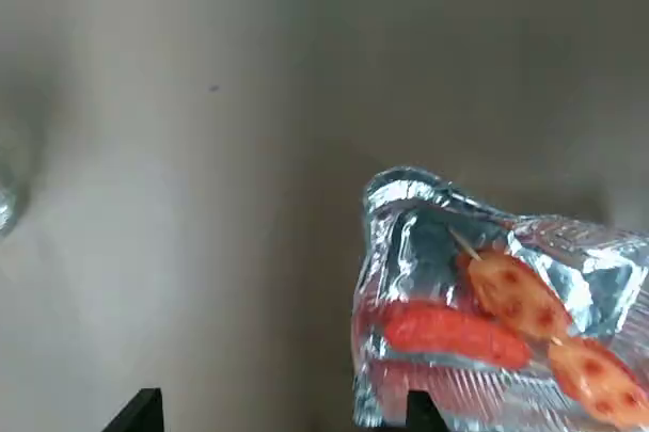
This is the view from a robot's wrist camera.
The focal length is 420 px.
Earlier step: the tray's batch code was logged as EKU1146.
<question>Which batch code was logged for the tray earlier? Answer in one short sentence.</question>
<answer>The batch code logged for the tray was EKU1146.</answer>
<question>up or down, tool frame, gripper line to the red-orange ingredients seen at (532, 319), how far
Roughly is fine.</question>
<answer>up by 7mm</answer>
<question>How far apart sideways are the gripper tips and the red-orange ingredients seen at (532, 319), and in what direction? Roughly is fine.</question>
<answer>right by 136mm</answer>
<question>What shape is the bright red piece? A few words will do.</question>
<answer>Long and rounded, like a sausage</answer>
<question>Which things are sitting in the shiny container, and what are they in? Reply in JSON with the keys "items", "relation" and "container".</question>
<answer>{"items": "red and orange food-like pieces", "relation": "in", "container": "silver foil tray"}</answer>
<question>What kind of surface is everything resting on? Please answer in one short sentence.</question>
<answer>Everything is resting on a smooth, plain greyish-brown surface.</answer>
<question>How far forward along the gripper's axis does the red-orange ingredients seen at (532, 319) sit relative to the gripper's fingertips? Roughly is fine.</question>
<answer>86mm</answer>
